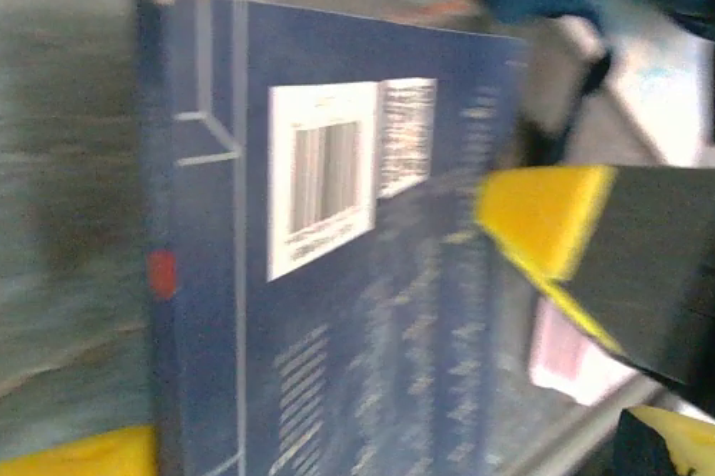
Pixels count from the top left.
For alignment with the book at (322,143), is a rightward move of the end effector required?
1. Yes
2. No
2
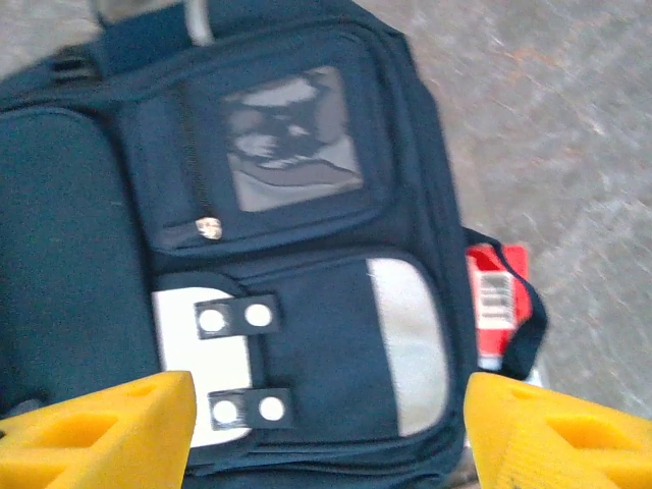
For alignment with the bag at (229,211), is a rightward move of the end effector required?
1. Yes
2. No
2
